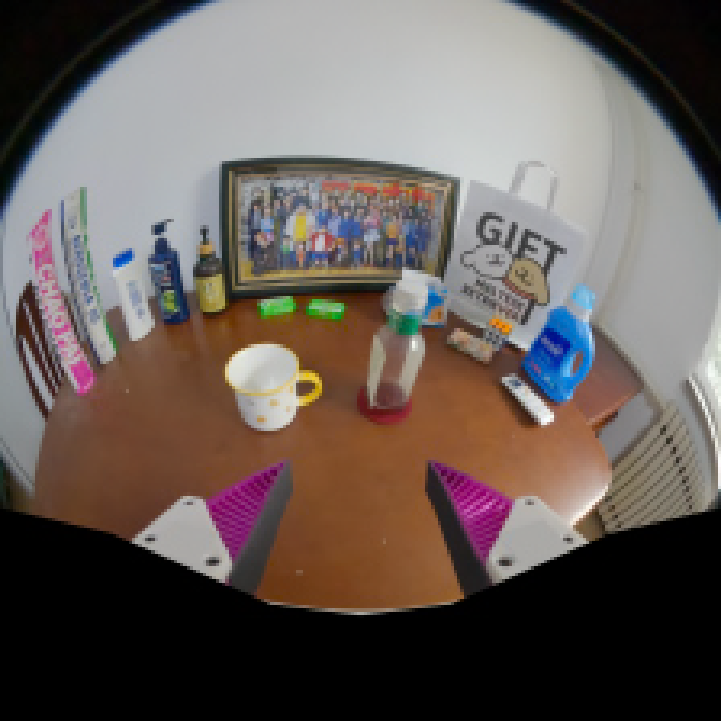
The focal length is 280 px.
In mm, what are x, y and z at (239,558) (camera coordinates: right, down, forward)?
(-38, 61, 63)

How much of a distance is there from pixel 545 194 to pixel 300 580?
122.5 cm

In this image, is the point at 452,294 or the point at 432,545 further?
the point at 452,294

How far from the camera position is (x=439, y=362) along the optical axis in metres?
0.547

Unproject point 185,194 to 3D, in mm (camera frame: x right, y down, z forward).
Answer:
(-435, -403, 493)

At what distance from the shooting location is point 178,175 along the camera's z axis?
0.452m

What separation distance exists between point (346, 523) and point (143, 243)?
0.783 metres

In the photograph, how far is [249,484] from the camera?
0.371 ft

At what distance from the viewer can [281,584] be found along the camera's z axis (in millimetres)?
222

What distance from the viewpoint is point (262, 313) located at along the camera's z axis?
58.2 centimetres

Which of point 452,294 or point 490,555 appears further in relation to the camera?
point 452,294

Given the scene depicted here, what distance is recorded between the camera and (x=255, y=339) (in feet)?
1.740

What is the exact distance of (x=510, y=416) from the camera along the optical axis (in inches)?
17.84

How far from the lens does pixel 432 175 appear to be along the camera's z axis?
59.3 cm

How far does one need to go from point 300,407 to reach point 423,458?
0.649 ft

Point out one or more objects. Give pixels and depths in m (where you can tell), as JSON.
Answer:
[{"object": "white mug", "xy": [268, 387]}, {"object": "round brown wooden table", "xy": [323, 484], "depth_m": 0.330}]

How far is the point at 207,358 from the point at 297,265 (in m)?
0.314

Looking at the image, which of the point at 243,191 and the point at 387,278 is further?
the point at 387,278
